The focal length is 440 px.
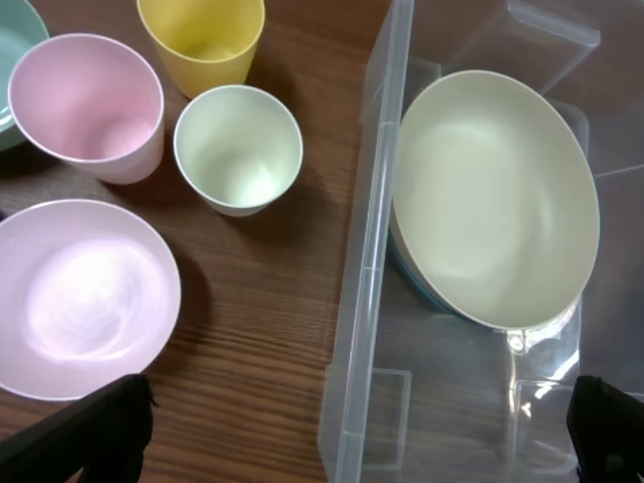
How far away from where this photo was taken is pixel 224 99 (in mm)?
280

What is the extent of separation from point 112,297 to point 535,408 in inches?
14.12

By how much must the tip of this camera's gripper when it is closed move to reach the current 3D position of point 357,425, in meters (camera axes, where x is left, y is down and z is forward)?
(-0.009, 0.056, 0.115)

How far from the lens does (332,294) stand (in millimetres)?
351

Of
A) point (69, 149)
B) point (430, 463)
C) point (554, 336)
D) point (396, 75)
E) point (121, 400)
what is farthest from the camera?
point (554, 336)

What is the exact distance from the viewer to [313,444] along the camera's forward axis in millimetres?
331

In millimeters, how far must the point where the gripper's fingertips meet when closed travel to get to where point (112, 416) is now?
48

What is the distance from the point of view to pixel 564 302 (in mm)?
322

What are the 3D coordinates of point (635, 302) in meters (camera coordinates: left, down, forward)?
(-0.290, 0.057, 0.375)

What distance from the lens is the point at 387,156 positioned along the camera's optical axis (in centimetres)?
23.2

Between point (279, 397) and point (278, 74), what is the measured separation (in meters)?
0.26

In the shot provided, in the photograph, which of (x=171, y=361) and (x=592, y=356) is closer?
(x=171, y=361)

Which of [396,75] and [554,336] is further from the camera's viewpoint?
[554,336]

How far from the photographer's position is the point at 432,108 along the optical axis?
13.98 inches

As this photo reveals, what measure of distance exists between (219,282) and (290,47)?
0.21m

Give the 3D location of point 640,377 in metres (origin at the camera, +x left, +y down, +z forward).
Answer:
(-0.281, 0.121, 0.356)

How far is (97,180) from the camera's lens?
0.33m

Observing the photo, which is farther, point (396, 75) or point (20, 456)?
point (396, 75)

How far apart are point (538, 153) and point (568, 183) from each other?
0.125 ft

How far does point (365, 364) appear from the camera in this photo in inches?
8.44

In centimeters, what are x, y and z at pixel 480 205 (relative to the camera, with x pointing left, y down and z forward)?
(-14.5, -3.2, 38.5)

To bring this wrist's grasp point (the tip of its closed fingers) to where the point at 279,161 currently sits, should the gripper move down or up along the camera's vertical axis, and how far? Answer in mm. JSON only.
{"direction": "up", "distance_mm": 92}

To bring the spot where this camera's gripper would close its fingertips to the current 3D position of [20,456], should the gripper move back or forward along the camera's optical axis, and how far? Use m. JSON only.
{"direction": "back", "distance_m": 0.030}

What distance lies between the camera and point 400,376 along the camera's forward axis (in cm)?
35.1

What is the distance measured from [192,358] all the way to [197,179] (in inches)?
5.13

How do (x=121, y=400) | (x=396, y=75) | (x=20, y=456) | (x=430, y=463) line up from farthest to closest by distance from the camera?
(x=430, y=463) > (x=396, y=75) > (x=121, y=400) > (x=20, y=456)

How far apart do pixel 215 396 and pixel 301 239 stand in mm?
132
